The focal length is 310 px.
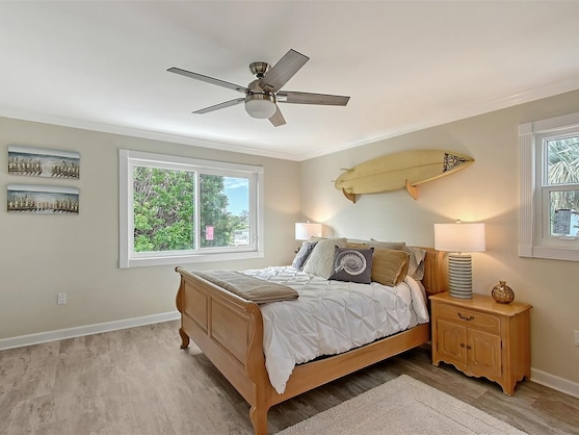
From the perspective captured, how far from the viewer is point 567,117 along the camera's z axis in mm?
2573

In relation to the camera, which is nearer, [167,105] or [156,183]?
[167,105]

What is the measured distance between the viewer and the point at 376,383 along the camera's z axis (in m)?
2.61

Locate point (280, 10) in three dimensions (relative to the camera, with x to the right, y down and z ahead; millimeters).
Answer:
(-54, -1134, 1677)

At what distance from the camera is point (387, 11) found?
1.71m

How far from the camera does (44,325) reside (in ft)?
10.8

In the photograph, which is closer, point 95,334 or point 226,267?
point 95,334

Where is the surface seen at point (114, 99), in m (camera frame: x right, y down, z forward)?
(-1.67, -1.12, 2.84)

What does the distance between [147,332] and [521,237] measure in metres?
4.06

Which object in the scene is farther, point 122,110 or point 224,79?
point 122,110

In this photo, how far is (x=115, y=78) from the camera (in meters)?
2.42

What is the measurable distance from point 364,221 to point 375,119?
4.62ft

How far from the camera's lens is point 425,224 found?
11.7ft

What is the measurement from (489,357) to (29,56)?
13.7 feet

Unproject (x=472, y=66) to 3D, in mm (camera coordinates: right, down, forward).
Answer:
(1357, -1126, 2331)

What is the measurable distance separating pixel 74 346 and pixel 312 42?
3.71m

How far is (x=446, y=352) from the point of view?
2.86m

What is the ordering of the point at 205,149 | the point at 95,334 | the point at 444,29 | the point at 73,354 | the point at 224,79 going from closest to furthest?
the point at 444,29, the point at 224,79, the point at 73,354, the point at 95,334, the point at 205,149

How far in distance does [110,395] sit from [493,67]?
384 centimetres

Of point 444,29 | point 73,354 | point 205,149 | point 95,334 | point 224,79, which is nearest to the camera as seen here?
point 444,29

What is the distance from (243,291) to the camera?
87.6 inches

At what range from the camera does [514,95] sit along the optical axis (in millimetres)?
2817

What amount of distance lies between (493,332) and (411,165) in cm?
187
